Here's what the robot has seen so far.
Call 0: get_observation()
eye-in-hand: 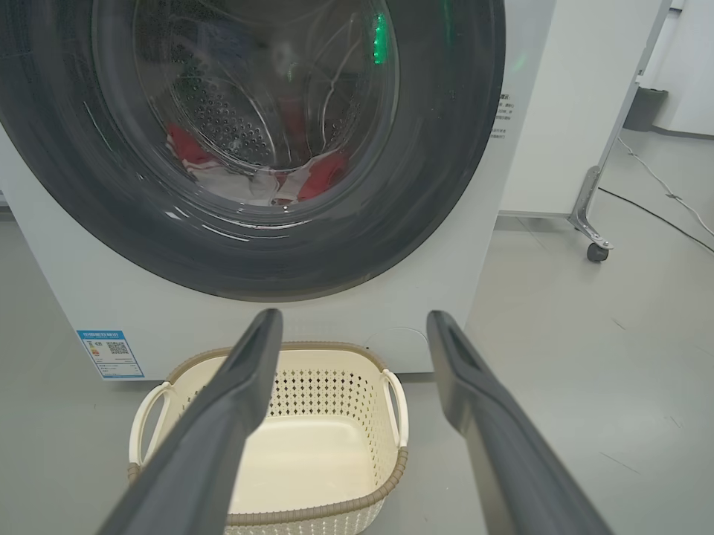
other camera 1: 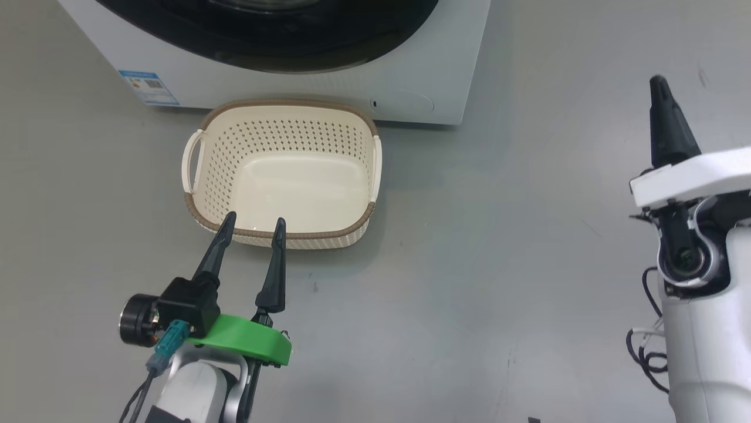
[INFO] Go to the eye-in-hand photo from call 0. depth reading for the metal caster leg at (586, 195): 100.9cm
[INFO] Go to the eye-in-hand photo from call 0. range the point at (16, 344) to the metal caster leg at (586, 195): 133.5cm
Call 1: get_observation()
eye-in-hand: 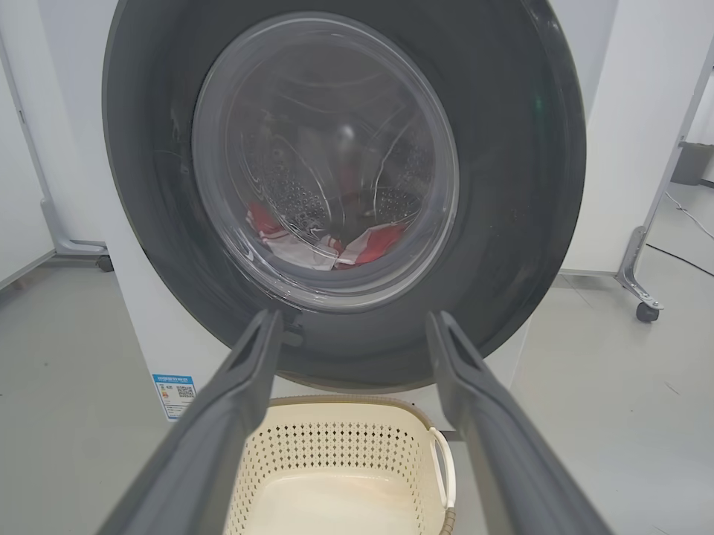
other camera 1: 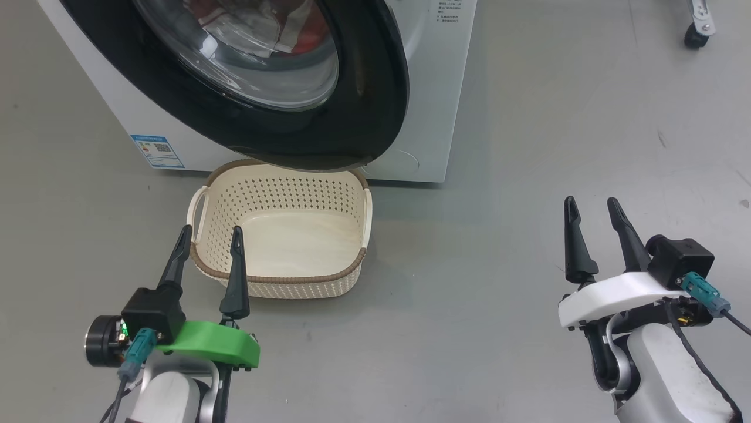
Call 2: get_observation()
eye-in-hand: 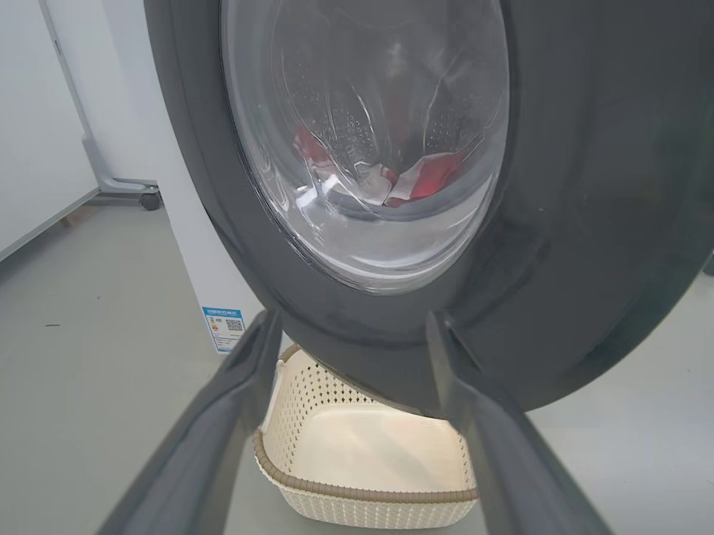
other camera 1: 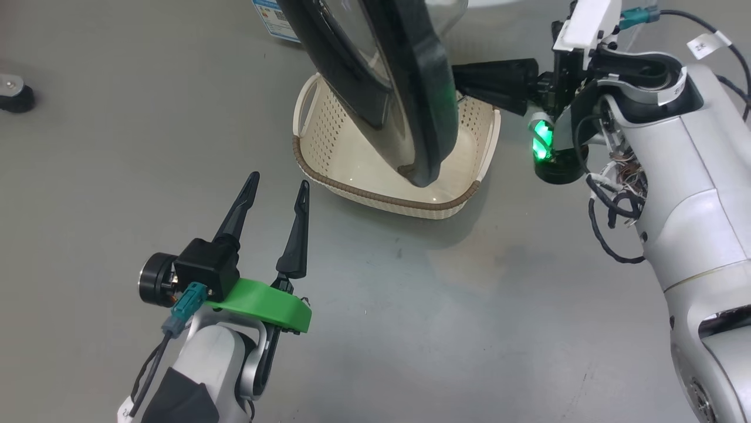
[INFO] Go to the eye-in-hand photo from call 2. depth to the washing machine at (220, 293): 52.0cm
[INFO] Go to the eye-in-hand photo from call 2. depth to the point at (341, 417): 52.7cm
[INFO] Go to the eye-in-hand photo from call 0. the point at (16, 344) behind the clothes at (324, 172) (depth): 18.5cm
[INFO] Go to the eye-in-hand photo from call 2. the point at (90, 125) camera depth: 90.9cm
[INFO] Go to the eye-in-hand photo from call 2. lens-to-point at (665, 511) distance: 42.1cm
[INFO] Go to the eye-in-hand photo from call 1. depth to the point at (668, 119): 82.8cm
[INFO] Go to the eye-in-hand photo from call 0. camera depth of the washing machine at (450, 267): 45.7cm
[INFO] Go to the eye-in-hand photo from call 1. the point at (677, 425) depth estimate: 63.4cm
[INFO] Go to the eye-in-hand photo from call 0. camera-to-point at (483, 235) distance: 43.3cm
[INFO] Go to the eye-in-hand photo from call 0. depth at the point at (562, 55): 80.1cm
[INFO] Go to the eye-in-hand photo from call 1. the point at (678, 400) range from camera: 69.0cm
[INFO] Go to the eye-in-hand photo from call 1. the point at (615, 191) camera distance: 92.2cm
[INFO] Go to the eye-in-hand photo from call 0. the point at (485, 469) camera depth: 6.7cm
